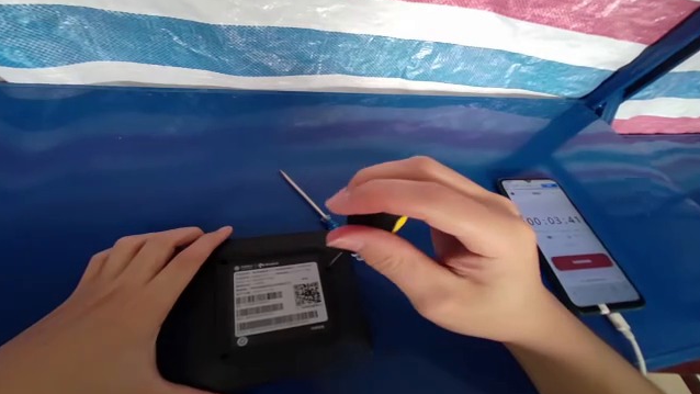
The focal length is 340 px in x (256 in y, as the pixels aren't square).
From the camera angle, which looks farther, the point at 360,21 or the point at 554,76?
the point at 554,76

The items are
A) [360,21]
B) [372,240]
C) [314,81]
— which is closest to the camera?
[372,240]

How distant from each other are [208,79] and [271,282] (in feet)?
0.990

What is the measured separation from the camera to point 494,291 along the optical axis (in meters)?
0.150

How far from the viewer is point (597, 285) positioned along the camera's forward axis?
317mm

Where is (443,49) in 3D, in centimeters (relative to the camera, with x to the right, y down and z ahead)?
(12.4, -25.6, 41.6)

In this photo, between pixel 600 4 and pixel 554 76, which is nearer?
pixel 600 4

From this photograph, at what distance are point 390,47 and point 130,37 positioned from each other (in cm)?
28.9

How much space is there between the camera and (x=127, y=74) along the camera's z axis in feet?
1.136

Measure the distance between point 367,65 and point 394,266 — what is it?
37.7 cm

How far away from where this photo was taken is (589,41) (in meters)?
0.414

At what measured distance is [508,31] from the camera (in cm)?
39.9

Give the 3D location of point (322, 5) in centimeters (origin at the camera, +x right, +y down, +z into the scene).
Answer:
(-3.0, -26.9, 32.4)

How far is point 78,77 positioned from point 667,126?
3.494 feet

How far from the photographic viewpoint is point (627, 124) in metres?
0.673

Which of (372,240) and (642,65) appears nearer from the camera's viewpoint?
(372,240)

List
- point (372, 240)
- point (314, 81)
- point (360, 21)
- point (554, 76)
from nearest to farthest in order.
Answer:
point (372, 240), point (360, 21), point (314, 81), point (554, 76)

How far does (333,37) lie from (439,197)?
0.348m

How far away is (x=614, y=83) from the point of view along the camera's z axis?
19.05 inches

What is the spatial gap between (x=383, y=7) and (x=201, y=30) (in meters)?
0.198

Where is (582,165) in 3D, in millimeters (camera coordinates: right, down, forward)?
(422, -77, 628)

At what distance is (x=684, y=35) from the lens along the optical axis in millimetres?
393

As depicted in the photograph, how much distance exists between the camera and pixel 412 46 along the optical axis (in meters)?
0.402
